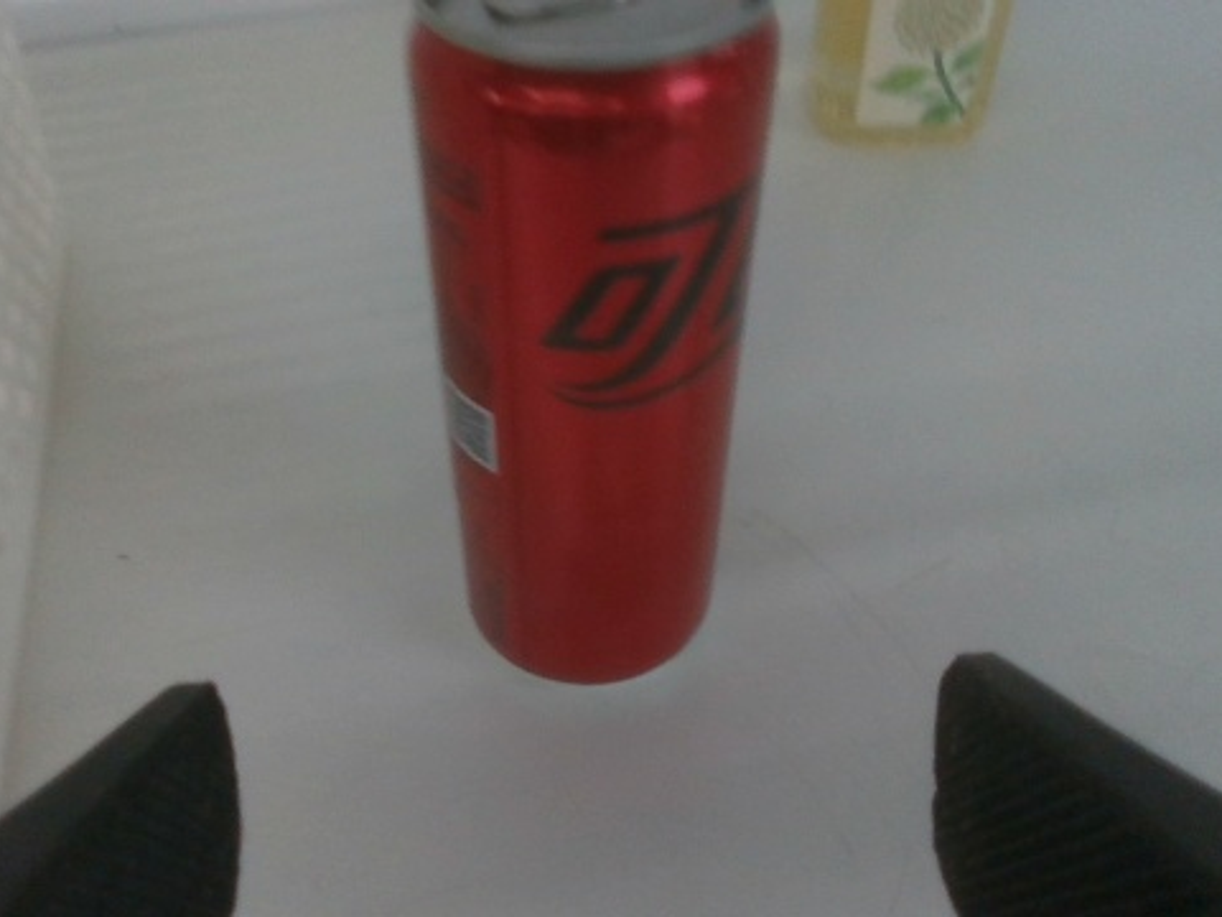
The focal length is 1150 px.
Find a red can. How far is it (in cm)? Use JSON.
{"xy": [594, 332], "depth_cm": 17.8}
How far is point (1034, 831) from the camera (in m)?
0.10
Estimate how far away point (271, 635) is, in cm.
25.9
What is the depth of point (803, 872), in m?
0.21
